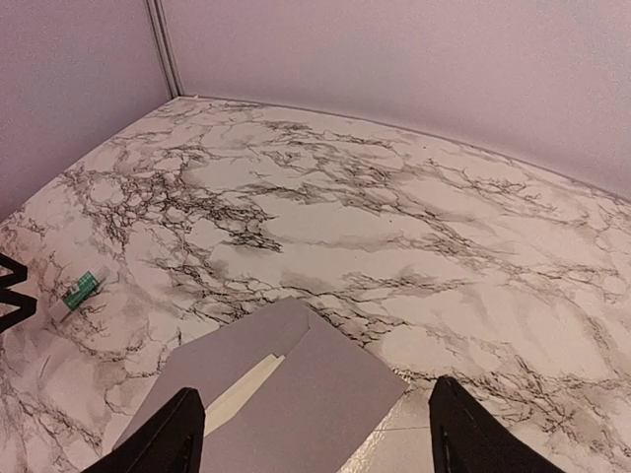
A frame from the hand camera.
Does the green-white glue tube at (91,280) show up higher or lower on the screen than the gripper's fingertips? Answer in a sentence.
In the image, the green-white glue tube at (91,280) appears higher than the gripper's fingertips.
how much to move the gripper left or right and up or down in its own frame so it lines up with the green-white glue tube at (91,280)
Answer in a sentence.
Move the gripper 24.7 cm to the left and 10.6 cm down.
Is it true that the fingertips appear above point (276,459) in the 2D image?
Yes.
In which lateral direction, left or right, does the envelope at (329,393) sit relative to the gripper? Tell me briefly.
Right, as far as I can tell.
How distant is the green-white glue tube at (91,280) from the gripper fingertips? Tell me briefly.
Close to 34.5 cm.
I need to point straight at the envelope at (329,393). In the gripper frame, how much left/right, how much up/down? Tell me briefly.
Go 1.7 cm to the right and 13.1 cm down.
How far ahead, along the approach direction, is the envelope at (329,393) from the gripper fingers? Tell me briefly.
It's 10.4 cm.
